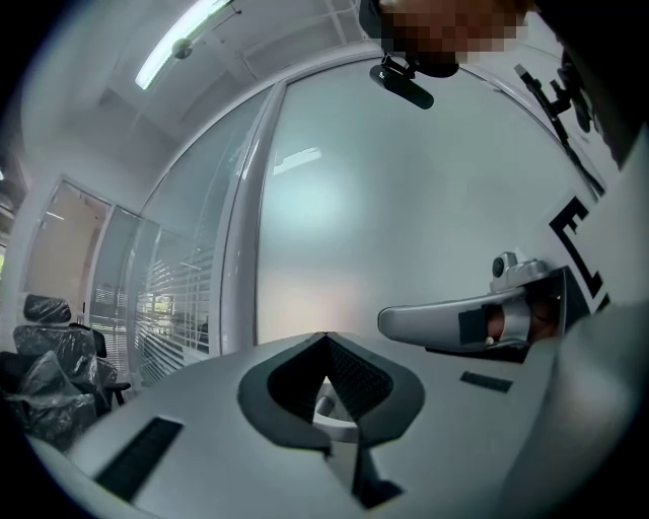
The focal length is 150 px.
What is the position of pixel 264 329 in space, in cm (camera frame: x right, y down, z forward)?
(-10.3, 12.0, 23.5)

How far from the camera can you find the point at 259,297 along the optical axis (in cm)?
25.3

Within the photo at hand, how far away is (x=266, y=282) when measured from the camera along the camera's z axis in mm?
258

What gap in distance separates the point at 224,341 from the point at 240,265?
122mm

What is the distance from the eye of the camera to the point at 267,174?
339 mm

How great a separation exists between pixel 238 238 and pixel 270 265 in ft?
0.233

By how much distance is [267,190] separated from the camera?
322mm

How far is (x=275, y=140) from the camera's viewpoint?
0.384 metres

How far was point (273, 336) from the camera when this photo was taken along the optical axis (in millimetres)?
229

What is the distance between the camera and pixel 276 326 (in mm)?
232

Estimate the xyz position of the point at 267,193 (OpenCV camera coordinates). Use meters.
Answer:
(-0.131, -0.149, 0.318)

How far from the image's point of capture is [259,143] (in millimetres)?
332

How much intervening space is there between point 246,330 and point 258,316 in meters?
0.036

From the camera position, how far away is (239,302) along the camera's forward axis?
212 mm

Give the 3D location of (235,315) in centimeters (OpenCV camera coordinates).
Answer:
(-13.2, 8.4, 20.1)

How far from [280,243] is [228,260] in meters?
0.093
